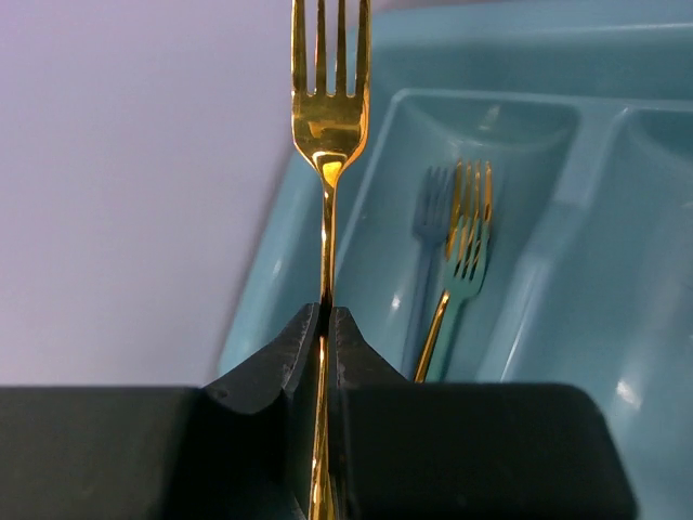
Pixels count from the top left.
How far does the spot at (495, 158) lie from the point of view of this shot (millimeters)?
about 233 millimeters
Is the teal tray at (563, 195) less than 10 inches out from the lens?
yes
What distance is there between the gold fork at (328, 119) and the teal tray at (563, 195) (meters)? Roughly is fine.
about 0.12 meters
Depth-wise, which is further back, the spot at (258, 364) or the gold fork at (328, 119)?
the gold fork at (328, 119)
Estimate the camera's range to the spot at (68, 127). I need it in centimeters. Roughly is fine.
about 16 centimeters
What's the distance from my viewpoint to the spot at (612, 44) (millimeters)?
about 164 millimeters
